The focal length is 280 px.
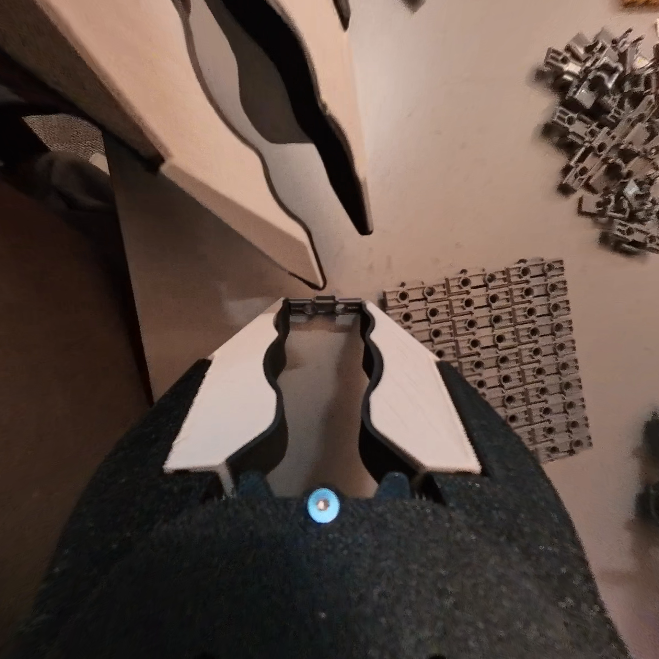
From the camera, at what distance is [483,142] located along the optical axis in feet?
0.555

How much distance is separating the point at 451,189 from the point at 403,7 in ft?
0.359

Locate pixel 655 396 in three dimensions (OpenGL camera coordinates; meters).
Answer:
(0.216, -0.044, -0.183)

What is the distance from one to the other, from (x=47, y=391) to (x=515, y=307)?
242mm

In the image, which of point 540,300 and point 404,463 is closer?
point 404,463

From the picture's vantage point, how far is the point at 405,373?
0.290 feet

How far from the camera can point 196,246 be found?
0.151 meters

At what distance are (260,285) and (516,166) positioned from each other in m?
0.173

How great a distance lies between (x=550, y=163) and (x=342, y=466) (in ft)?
0.744

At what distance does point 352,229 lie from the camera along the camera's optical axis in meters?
0.161

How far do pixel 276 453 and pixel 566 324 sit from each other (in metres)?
0.189

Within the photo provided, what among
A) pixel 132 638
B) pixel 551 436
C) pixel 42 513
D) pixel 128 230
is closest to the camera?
pixel 132 638

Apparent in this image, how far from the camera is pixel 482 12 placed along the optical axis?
168 mm

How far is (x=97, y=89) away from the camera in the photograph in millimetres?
60

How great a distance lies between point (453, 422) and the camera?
0.073 m

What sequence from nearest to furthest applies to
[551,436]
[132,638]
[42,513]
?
[132,638] < [42,513] < [551,436]

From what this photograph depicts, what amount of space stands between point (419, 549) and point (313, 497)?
0.80 inches

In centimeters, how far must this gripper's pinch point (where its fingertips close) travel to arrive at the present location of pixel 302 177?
7.4

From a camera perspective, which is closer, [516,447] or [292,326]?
[516,447]

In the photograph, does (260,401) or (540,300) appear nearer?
(260,401)

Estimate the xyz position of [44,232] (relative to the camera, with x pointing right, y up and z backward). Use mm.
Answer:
(-138, 47, -134)

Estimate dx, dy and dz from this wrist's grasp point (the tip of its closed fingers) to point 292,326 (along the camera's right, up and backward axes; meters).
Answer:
(-0.021, -0.013, -0.005)

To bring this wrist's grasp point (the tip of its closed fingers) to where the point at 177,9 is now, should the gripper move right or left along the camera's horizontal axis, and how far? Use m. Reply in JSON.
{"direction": "left", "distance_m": 0.035}

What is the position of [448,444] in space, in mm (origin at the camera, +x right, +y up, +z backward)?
(29, -28, -67)

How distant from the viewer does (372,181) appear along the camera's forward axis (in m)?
0.162

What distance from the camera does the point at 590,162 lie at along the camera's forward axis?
0.552ft

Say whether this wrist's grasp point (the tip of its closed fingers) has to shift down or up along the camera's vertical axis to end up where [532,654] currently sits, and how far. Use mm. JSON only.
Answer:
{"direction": "down", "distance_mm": 58}
